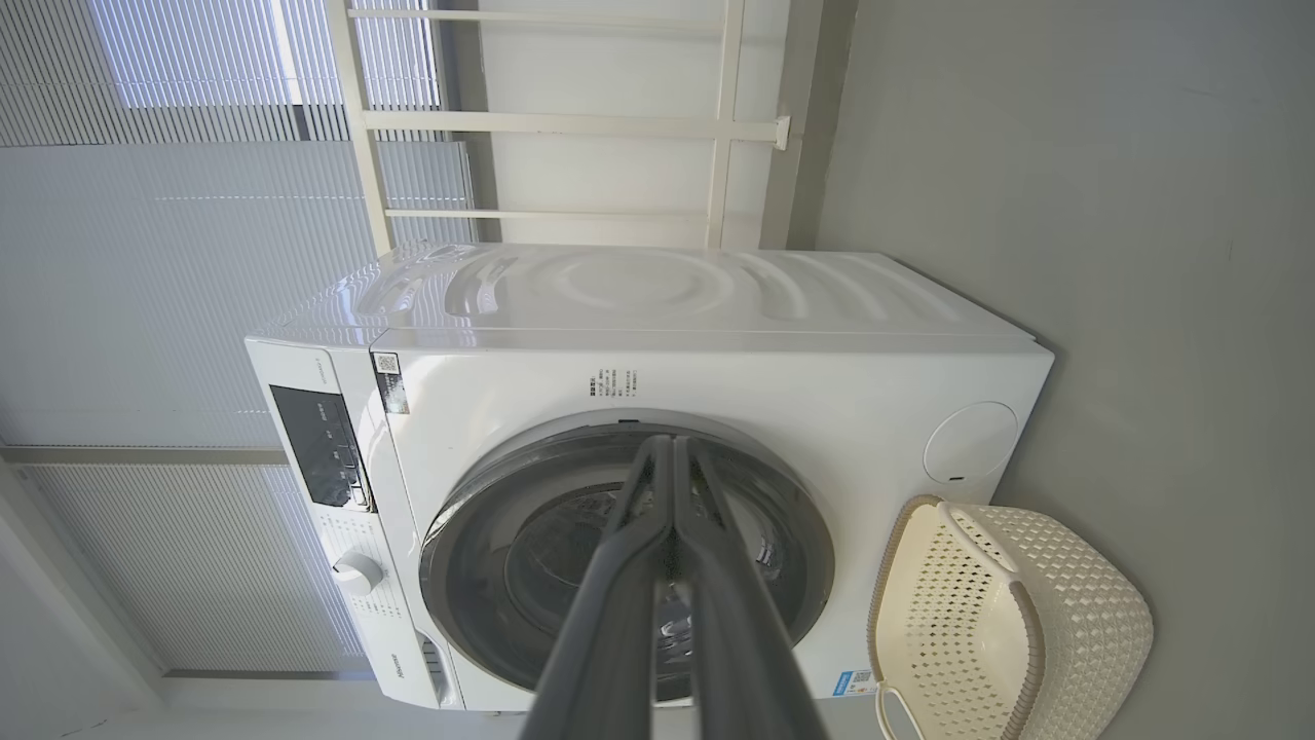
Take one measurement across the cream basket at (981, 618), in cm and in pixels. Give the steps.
Real span ≈ 28.2 cm
Endpoints: (870, 618), (1150, 618)
Span in the image = 1150 - 870 = 280 px
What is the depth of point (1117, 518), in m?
0.453
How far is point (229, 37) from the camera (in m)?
1.016
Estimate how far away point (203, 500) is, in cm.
150.4
